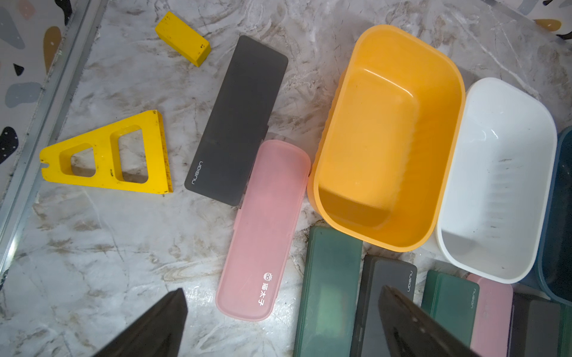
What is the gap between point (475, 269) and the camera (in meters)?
0.28

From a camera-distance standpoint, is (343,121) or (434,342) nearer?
(434,342)

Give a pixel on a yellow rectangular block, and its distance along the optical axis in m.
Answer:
(182, 39), 0.253 m

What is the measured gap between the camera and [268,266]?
0.831ft

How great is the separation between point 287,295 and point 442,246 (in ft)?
0.67

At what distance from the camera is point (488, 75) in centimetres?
35.1

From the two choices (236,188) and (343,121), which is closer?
(236,188)

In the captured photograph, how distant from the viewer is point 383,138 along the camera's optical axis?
30.7 cm

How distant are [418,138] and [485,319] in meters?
0.28

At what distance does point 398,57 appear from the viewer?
0.27 metres

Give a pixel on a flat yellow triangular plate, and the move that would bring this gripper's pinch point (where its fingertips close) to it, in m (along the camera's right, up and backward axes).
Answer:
(105, 157), offset (-0.204, 0.080, -0.134)

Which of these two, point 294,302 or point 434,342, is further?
point 294,302

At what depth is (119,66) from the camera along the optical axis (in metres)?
0.25

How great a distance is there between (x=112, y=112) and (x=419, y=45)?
1.279 ft

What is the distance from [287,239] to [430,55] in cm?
28.9

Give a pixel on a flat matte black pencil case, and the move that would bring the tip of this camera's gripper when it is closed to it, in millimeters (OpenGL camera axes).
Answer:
[237, 121], offset (-56, 125, -154)

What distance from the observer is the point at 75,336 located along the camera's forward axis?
0.750 ft

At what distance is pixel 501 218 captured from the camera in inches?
12.20

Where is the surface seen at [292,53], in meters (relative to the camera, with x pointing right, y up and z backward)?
(0.014, 0.181, -0.292)

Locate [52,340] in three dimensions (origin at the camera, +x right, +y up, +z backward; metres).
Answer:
(-0.260, -0.164, -0.225)
